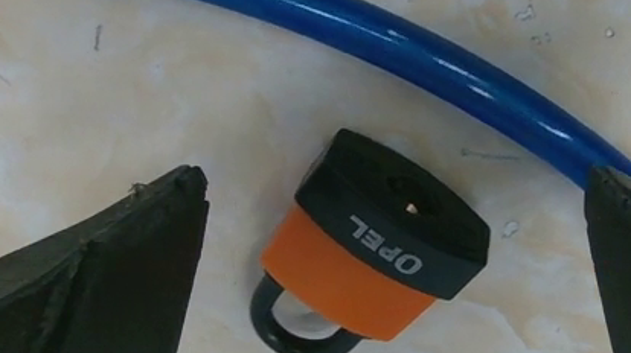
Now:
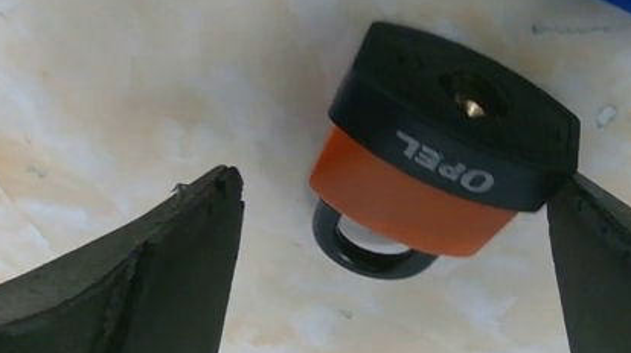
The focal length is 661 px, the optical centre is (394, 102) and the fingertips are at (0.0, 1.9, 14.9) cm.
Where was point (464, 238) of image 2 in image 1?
[387, 320]
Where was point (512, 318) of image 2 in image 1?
out of view
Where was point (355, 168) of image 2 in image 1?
[307, 244]
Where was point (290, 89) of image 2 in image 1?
[254, 178]
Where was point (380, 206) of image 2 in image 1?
[321, 281]
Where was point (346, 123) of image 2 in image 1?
[307, 203]
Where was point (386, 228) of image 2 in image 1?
[322, 305]
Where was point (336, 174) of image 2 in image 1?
[288, 248]
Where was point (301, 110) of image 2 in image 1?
[260, 197]
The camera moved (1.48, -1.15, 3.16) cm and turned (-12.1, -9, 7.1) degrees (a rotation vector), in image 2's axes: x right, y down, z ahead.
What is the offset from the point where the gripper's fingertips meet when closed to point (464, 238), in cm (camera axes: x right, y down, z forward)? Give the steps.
Same point in image 1: (387, 320)
Lens distortion: small
With the camera's turn undone = (387, 320) rotated by (12.1, 9, -7.1) degrees = (507, 168)
Parallax in y = 168 − 238 = -70 px
Pixels from centre = 168 − 102 = 66 px
Depth = (focal length × move down − pixels from centre × move ahead) ÷ parallax = (661 × (-1.15) − 66 × 3.16) ÷ (-70) = (-760.15 − 208.56) ÷ (-70) = -968.71 ÷ (-70) = 13.8 cm
Right of the camera = (x − centre x) × depth ÷ focal length = (464 − 394) × 13.8 ÷ 661 = 1.5 cm
Down from the camera = (y − centre y) × depth ÷ focal length = (238 − 102) × 13.8 ÷ 661 = 2.8 cm
From the fingertips = (right, down, depth) − fingertips = (1.5, 2.8, 13.8) − (0.0, 1.9, 14.9) = (1.5, 0.9, -1.1) cm
If I closed now, would that point be between the fingertips? yes
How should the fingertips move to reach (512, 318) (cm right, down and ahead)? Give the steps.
Same point in image 1: out of view, so can't triangulate
Estimated depth ≈ 18.7 cm
Right of the camera = (x − centre x) × depth ÷ focal length = (512 − 394) × 18.7 ÷ 661 = 3.3 cm
Down from the camera = (y − centre y) × depth ÷ focal length = (318 − 102) × 18.7 ÷ 661 = 6.1 cm
From the fingertips = (right, down, depth) − fingertips = (3.3, 6.1, 18.7) − (0.0, 1.9, 14.9) = (3.3, 4.2, 3.8) cm
If I closed now, would that point be between the fingertips? no
